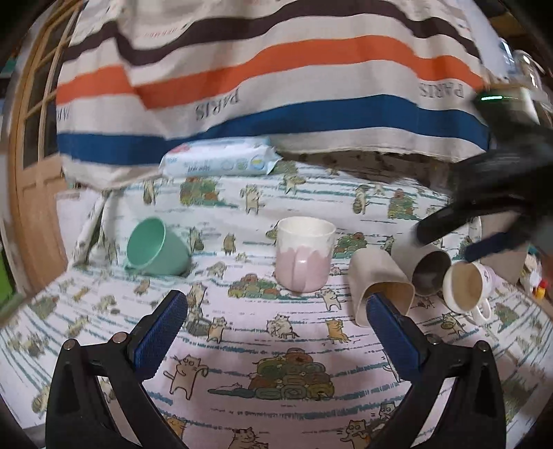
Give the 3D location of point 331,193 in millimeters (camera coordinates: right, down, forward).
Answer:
(98, -65, 361)

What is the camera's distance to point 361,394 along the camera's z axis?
0.14 metres

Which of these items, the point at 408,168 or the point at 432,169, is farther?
the point at 408,168

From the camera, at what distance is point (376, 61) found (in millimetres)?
266

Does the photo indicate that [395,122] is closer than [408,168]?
Yes

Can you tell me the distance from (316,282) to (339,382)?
0.497ft

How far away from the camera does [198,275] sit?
319 millimetres

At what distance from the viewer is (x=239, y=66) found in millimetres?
347

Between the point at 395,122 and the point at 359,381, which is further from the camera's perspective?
the point at 395,122

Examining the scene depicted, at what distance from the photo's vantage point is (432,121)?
330mm

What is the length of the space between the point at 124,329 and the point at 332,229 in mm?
311

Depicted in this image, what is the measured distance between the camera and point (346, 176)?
1.400 ft

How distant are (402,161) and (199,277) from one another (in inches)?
23.08

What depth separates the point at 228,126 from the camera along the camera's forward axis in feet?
1.33

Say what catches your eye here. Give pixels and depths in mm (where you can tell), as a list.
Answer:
- cat-print cloth (277,342): 206 mm
- striped cloth (277,69): 329 mm
- green cup (156,249)
- white mug (467,287)
- beige cup (380,285)
- grey cup (429,266): 308 mm

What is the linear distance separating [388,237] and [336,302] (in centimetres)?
21.0

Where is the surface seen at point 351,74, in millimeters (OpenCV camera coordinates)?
(144, -297, 306)

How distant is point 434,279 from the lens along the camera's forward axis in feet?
0.94
